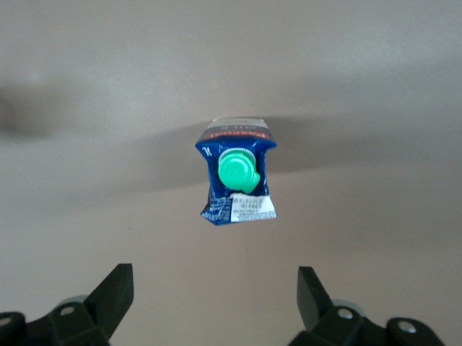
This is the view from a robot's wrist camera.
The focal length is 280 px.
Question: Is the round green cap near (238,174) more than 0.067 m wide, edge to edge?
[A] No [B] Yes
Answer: [A]

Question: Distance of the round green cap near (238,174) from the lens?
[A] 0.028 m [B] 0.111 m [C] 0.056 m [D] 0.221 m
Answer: [D]

